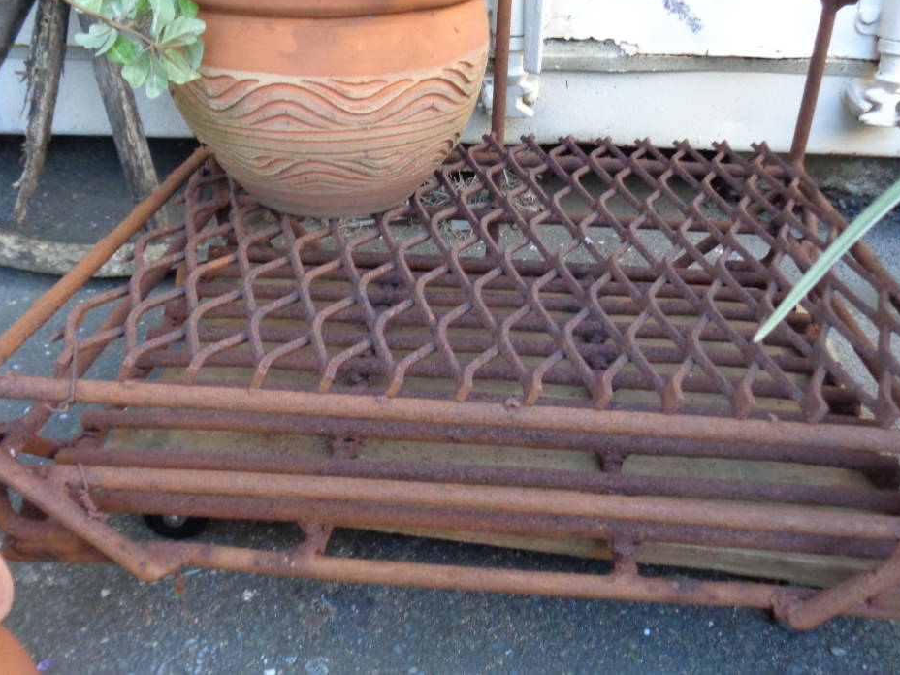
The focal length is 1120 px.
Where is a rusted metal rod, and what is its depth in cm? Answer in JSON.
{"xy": [487, 418], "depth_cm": 94.4}
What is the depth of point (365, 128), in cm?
106.2
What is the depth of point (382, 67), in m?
1.041
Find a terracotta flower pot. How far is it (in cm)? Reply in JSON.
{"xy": [336, 80], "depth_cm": 103.2}
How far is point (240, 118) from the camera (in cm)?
106.2
